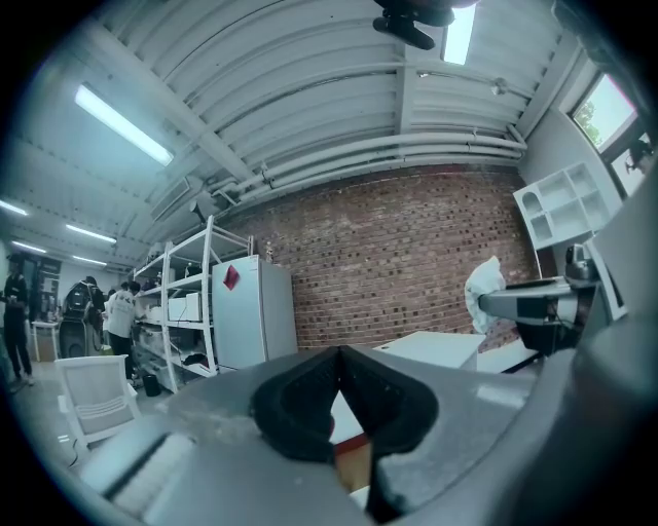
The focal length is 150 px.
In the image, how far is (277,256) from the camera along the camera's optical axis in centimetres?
166.1

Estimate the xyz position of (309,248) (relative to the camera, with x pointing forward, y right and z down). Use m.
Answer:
(1.585, -0.238, -0.188)

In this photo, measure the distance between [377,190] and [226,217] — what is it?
6.927 feet

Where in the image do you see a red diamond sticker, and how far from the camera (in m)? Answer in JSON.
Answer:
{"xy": [229, 278], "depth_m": 1.035}

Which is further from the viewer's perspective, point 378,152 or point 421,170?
point 421,170

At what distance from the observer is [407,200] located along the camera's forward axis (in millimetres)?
1436

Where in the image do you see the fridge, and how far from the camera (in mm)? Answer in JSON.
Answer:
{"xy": [255, 324], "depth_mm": 941}

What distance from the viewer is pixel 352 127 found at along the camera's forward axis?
132.3 cm

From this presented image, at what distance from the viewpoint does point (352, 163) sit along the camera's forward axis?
4.627 ft

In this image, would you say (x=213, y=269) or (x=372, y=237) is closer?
(x=213, y=269)

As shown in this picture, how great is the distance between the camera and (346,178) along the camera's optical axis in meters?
1.639

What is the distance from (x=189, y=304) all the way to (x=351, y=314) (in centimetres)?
152.3

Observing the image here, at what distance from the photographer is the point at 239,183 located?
5.197ft

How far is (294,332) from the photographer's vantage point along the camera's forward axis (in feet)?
4.512

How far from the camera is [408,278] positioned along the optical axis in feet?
4.320

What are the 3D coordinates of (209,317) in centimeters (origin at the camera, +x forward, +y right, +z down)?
(104.1, -101.6, 42.6)

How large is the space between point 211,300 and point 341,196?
1644 millimetres

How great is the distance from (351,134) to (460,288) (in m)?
1.934

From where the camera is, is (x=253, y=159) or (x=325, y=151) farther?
(x=253, y=159)
